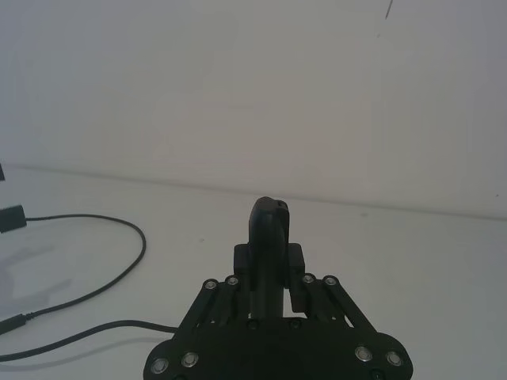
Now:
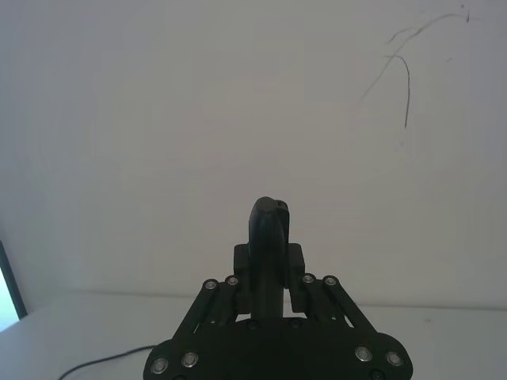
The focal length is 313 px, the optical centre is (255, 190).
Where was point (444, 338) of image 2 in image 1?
[385, 228]
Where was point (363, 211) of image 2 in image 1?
[331, 104]
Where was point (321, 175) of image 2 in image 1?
[295, 58]
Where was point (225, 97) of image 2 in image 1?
out of view
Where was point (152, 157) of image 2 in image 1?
[106, 14]
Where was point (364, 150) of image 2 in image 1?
[345, 36]
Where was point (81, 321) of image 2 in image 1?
[18, 192]
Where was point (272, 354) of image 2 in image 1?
on the gripper
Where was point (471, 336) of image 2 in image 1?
[408, 229]
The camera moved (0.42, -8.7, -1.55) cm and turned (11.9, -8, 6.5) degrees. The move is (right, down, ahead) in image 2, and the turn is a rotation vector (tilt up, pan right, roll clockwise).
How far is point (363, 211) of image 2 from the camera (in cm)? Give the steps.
In image 1: (331, 104)
Lens distortion: small
Corrected for the turn = (331, 104) rotated by (-11.9, 8, -6.5) degrees = (369, 158)
Parallax in y = 158 - 211 = -53 px
Pixels from centre = 158 - 190 = -32 px
Depth = (focal length * move down - pixels from centre * move ahead) / parallax = (313 * (-8.7) - (-32) * (-1.55)) / (-53) = (-2723.1 - 49.6) / (-53) = -2772.7 / (-53) = 52.3 cm
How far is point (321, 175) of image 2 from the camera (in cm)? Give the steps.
In image 1: (295, 58)
Lens distortion: small
Corrected for the turn = (295, 58) rotated by (-11.9, 8, -6.5) degrees = (325, 121)
Parallax in y = 121 - 175 = -54 px
Pixels from centre = 121 - 190 = -69 px
Depth = (focal length * move down - pixels from centre * move ahead) / parallax = (313 * (-8.7) - (-69) * (-1.55)) / (-54) = (-2723.1 - 106.95) / (-54) = -2830.05 / (-54) = 52.4 cm
